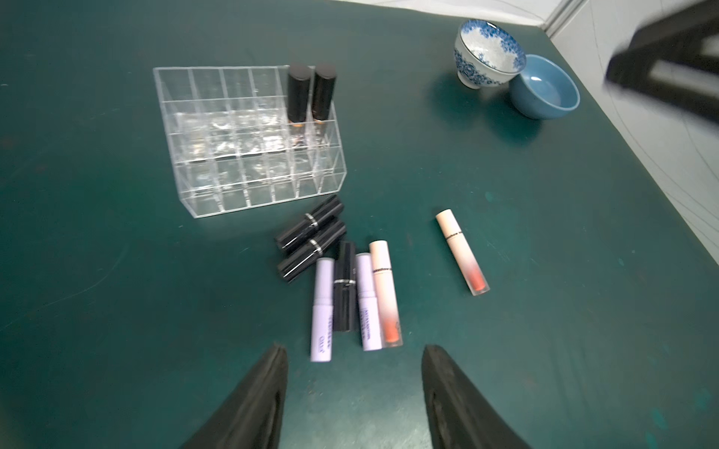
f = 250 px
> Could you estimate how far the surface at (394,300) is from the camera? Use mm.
238 mm
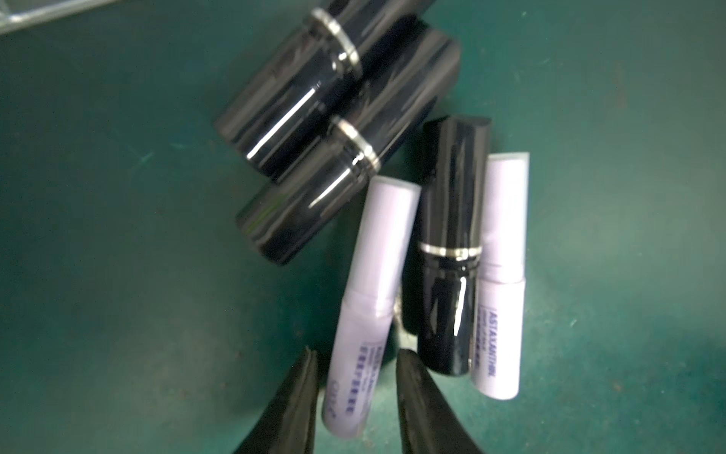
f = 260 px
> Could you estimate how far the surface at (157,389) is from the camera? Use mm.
89 mm
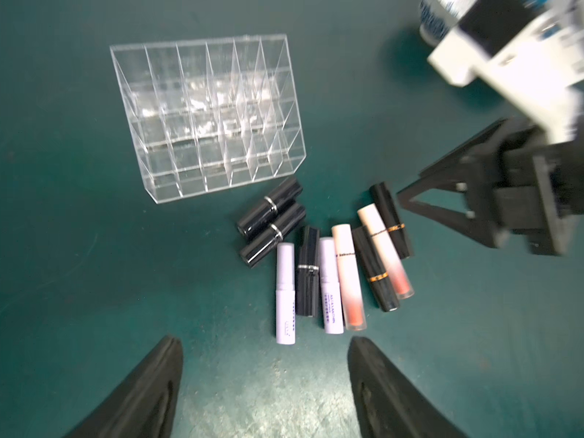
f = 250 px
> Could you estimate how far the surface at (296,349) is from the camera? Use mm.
228 mm
